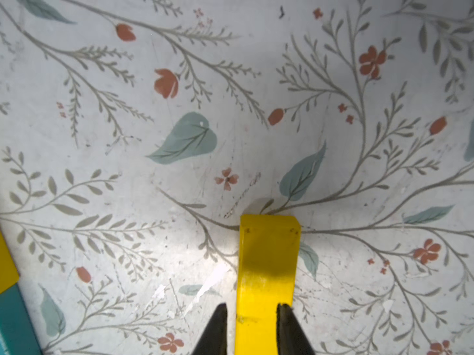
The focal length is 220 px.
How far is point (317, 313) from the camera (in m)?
0.136
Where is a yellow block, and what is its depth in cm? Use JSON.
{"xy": [268, 234], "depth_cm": 10.5}
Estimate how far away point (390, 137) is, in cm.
11.4
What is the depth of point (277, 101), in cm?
10.6
